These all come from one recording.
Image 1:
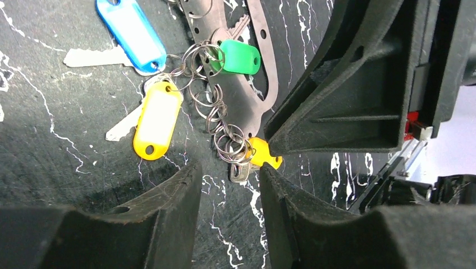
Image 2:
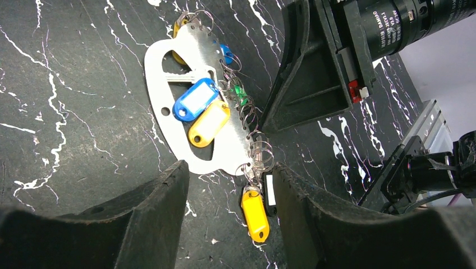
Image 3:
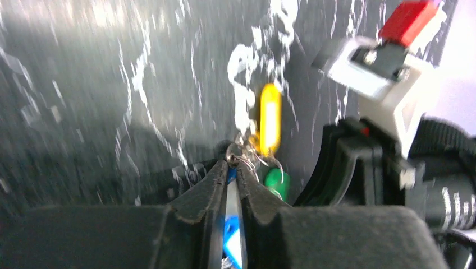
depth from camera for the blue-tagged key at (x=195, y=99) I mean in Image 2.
8.3 inches
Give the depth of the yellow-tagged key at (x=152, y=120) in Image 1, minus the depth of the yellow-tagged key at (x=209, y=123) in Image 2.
-2.7 inches
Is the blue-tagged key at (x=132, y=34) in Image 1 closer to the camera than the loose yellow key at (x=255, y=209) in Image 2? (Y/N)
Y
